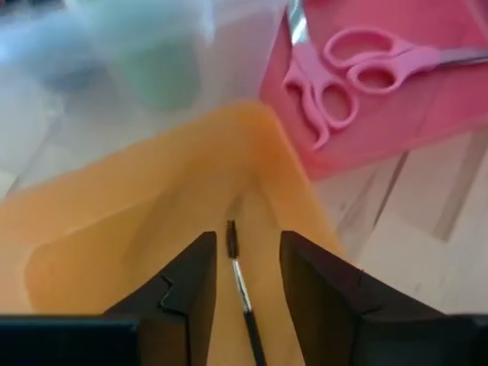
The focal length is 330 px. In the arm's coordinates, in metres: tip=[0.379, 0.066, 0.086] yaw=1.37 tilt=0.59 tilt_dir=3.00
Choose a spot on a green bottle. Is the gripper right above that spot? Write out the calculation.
Green bottle: at (150, 61)
Spot straight below the gripper: (243, 255)
Offset right in the image ≈ -0.065 m
Offset up in the image ≈ 0.141 m
Image right, in the arm's axes = (cos(yaw), sin(yaw)) = (cos(1.37), sin(1.37)) = (0.199, 0.980)
Image up, in the arm's axes = (-sin(yaw), cos(yaw)) = (-0.980, 0.199)
Move = offset right · image right + offset up · image up = -0.065 · (0.199, 0.980) + 0.141 · (-0.980, 0.199) = (-0.151, -0.036) m
Target = tip + move = (0.379, 0.066) + (-0.151, -0.036) = (0.228, 0.030) m
Length of the move = √((-0.151)² + (-0.036)²) = 0.155 m
Lined up (within 0.02 m)? 0.155 ≥ 0.02, so no
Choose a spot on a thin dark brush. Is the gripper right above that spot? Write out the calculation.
Thin dark brush: at (239, 283)
Spot straight below the gripper: (243, 255)
Offset right in the image ≈ -0.003 m
Offset up in the image ≈ -0.017 m
Image right, in the arm's axes = (cos(yaw), sin(yaw)) = (cos(1.37), sin(1.37)) = (0.199, 0.980)
Image up, in the arm's axes = (-sin(yaw), cos(yaw)) = (-0.980, 0.199)
Move = offset right · image right + offset up · image up = -0.003 · (0.199, 0.980) + (-0.017) · (-0.980, 0.199) = (0.016, -0.006) m
Target = tip + move = (0.379, 0.066) + (0.016, -0.006) = (0.395, 0.060) m
Length of the move = √(0.016² + (-0.006)²) = 0.017 m
Lined up (within 0.02 m)? 0.017 < 0.02, so yes
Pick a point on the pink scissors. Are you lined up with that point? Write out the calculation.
Pink scissors: at (378, 69)
Spot straight below the gripper: (243, 255)
Offset right in the image ≈ 0.094 m
Offset up in the image ≈ 0.123 m
Image right, in the arm's axes = (cos(yaw), sin(yaw)) = (cos(1.37), sin(1.37)) = (0.199, 0.980)
Image up, in the arm's axes = (-sin(yaw), cos(yaw)) = (-0.980, 0.199)
Move = offset right · image right + offset up · image up = 0.094 · (0.199, 0.980) + 0.123 · (-0.980, 0.199) = (-0.102, 0.117) m
Target = tip + move = (0.379, 0.066) + (-0.102, 0.117) = (0.277, 0.183) m
Length of the move = √((-0.102)² + 0.117²) = 0.155 m
Lined up (within 0.02 m)? 0.155 ≥ 0.02, so no
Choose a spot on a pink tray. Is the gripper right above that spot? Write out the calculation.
Pink tray: at (462, 92)
Spot straight below the gripper: (243, 255)
Offset right in the image ≈ 0.152 m
Offset up in the image ≈ 0.109 m
Image right, in the arm's axes = (cos(yaw), sin(yaw)) = (cos(1.37), sin(1.37)) = (0.199, 0.980)
Image up, in the arm's axes = (-sin(yaw), cos(yaw)) = (-0.980, 0.199)
Move = offset right · image right + offset up · image up = 0.152 · (0.199, 0.980) + 0.109 · (-0.980, 0.199) = (-0.077, 0.171) m
Target = tip + move = (0.379, 0.066) + (-0.077, 0.171) = (0.302, 0.237) m
Length of the move = √((-0.077)² + 0.171²) = 0.188 m
Lined up (within 0.02 m)? 0.188 ≥ 0.02, so no
